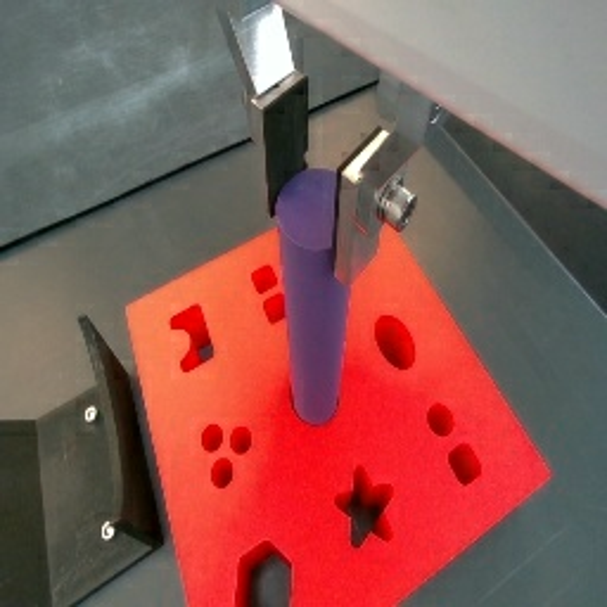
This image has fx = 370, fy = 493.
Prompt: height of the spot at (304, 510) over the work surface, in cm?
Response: It's 5.0 cm up.

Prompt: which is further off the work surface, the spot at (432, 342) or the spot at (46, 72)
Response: It's the spot at (46, 72).

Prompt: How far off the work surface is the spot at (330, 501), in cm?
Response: It's 4.9 cm up.

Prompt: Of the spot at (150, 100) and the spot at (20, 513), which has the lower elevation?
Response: The spot at (20, 513) is lower.

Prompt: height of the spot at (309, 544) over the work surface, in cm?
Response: It's 5.0 cm up.

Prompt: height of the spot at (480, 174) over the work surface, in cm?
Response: It's 0.0 cm up.

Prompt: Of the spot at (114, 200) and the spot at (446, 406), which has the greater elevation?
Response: It's the spot at (446, 406).

